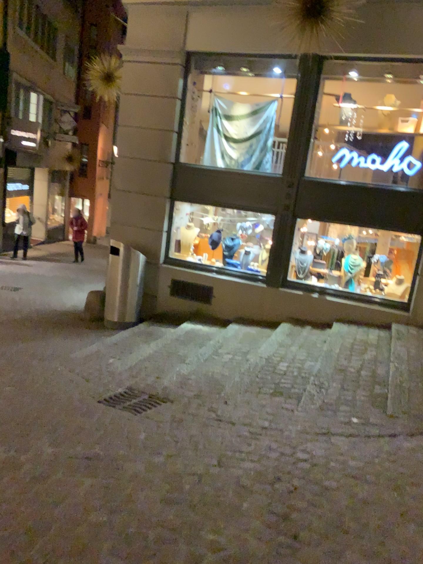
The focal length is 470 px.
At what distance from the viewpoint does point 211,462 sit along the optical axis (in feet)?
8.70

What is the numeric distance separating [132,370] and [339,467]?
2.22m

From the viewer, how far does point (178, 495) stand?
229 centimetres

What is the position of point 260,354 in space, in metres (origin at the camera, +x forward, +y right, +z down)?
(4.68, 0.49, 0.79)

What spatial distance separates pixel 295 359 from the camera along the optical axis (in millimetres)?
4516

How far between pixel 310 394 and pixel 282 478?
51.1 inches

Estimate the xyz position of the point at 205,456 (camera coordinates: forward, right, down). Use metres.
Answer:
(2.73, -0.03, 1.05)

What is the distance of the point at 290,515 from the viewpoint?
2.17 metres

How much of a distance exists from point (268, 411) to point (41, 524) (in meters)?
1.83

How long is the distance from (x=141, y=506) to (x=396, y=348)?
336 centimetres

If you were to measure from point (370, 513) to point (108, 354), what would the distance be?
3.15m

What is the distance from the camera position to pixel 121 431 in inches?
119

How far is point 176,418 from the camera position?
10.8 feet

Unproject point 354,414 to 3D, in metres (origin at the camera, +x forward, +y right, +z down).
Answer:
(3.37, 1.03, 0.99)

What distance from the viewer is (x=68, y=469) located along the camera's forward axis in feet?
8.18

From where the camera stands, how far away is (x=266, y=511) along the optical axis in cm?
220

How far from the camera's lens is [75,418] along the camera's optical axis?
321cm
